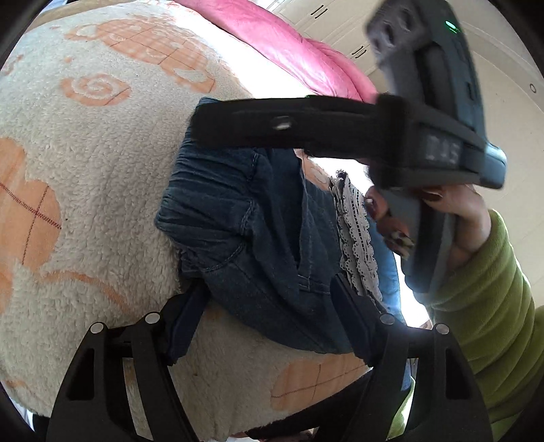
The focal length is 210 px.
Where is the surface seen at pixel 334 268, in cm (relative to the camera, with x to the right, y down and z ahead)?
(5.6, 3.8, 17.6)

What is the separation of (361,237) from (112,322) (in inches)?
9.46

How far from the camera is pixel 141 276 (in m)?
0.080

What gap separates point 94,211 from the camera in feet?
0.239

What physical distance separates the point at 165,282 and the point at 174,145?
94mm

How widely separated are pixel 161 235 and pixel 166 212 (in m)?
0.012

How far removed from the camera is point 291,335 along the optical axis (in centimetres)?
12.1

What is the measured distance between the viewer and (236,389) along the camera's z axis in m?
0.088

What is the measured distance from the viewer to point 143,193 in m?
0.097

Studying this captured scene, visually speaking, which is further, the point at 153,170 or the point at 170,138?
the point at 170,138

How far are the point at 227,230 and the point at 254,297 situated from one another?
0.128ft

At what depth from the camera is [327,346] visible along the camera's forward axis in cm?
13.4

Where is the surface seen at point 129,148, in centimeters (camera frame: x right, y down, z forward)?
(-8.6, -4.6, 10.0)

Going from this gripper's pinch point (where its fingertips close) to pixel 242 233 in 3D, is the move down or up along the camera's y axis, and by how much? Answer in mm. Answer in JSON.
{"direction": "up", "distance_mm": 30}

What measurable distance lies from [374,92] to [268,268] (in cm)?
141.9

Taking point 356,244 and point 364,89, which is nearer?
point 356,244

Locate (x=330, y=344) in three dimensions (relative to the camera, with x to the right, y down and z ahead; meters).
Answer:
(0.045, 0.090, 0.134)

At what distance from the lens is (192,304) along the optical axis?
0.282ft

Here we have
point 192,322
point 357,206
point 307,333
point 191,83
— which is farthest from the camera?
point 357,206

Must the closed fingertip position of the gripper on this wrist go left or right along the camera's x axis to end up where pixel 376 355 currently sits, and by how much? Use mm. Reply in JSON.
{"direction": "right", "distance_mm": 39}

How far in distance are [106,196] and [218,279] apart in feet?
0.237

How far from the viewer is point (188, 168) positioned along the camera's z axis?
10.2 centimetres

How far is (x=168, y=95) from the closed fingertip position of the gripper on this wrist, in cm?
17.7

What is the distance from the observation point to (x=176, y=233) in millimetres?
96

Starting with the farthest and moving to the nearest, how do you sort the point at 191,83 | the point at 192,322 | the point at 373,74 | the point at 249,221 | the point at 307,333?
the point at 373,74
the point at 191,83
the point at 307,333
the point at 249,221
the point at 192,322

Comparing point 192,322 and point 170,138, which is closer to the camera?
point 192,322

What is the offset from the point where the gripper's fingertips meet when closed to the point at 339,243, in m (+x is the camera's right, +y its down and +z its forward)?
(0.070, -0.015, 0.076)
